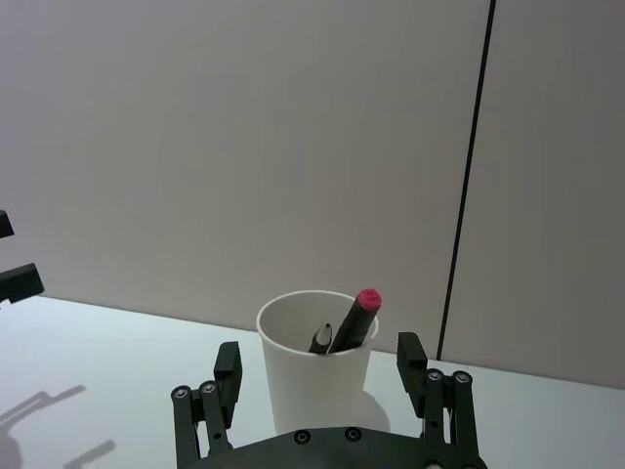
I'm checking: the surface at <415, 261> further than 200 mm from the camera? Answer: Yes.
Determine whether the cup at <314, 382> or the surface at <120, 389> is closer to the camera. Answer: The cup at <314, 382>.
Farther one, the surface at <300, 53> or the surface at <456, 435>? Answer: The surface at <300, 53>.
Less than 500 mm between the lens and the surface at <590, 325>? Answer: Yes.
